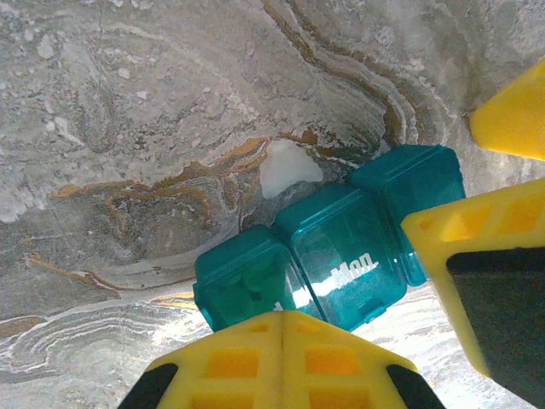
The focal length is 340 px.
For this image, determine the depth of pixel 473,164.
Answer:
approx. 13.2cm
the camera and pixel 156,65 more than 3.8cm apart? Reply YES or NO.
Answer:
YES
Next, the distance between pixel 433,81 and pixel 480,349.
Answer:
approx. 8.9cm
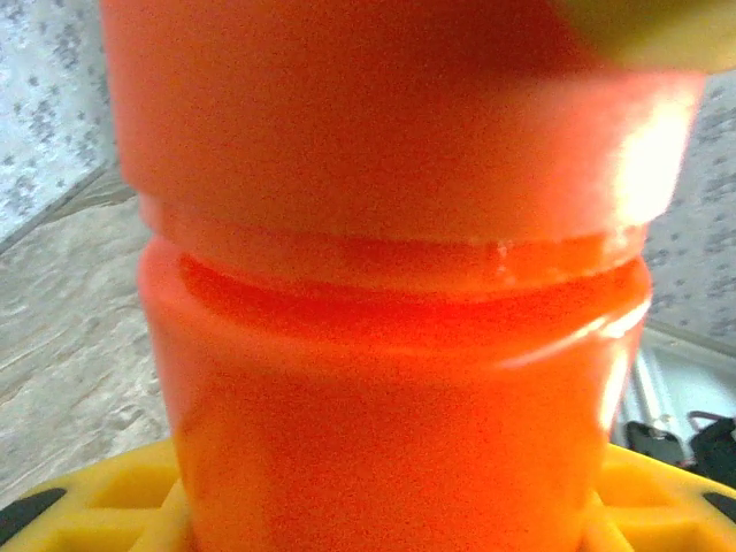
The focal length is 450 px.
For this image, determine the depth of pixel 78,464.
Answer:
approx. 36.7cm
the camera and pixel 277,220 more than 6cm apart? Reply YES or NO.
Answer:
NO
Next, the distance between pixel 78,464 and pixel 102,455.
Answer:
approx. 1.7cm
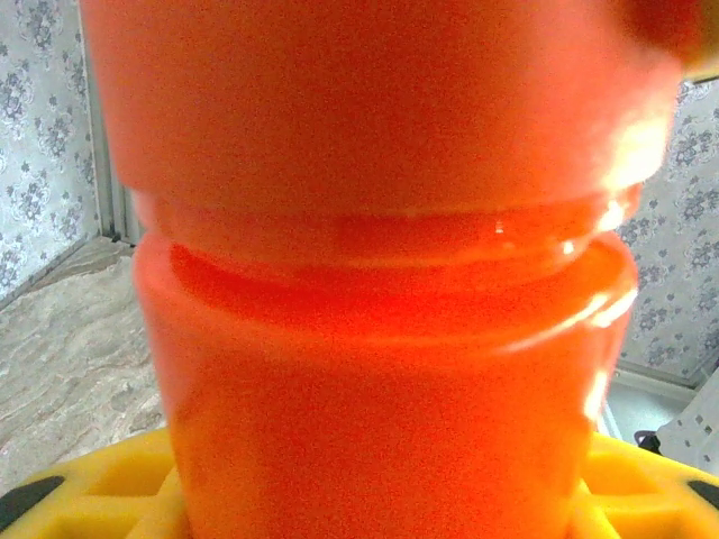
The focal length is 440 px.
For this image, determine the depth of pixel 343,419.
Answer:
approx. 4.6cm
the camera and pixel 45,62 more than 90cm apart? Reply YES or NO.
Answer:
NO
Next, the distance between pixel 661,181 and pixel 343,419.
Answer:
approx. 69.4cm
